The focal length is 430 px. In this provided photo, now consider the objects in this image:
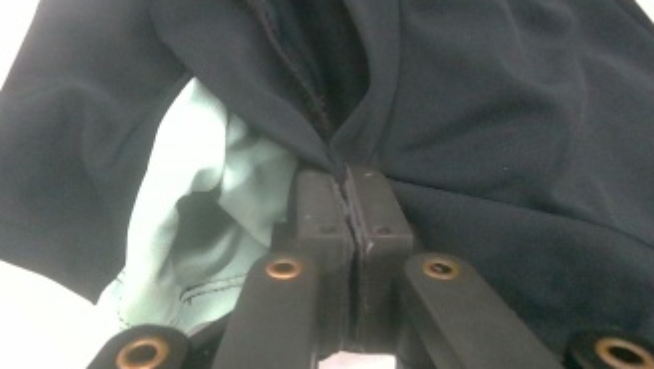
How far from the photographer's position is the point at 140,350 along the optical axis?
59 mm

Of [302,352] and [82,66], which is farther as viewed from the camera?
[82,66]

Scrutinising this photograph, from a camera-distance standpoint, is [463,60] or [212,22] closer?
[212,22]

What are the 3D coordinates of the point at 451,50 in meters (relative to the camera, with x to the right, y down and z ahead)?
(0.037, -0.040, 0.133)

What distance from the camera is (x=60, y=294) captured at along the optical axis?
13.2 cm

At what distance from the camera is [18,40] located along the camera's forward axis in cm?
16.6

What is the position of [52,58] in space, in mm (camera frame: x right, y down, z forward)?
(-71, -33, 106)

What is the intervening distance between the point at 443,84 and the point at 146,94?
83mm

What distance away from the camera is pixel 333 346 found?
0.082 metres

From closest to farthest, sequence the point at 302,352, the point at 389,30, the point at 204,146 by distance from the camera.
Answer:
the point at 302,352 < the point at 204,146 < the point at 389,30

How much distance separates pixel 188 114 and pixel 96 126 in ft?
0.076

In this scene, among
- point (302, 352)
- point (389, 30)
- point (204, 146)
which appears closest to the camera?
point (302, 352)

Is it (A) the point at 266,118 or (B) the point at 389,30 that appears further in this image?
(B) the point at 389,30

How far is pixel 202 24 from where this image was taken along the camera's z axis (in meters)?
0.103

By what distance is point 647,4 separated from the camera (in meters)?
0.322

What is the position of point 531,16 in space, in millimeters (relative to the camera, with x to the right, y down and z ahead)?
(81, -67, 176)

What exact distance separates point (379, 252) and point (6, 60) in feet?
0.558

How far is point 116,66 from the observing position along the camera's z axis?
0.352 feet

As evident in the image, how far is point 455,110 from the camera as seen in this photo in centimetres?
12.8

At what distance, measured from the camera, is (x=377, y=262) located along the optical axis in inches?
3.17

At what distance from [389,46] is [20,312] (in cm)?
13.7

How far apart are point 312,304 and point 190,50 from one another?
0.068 meters
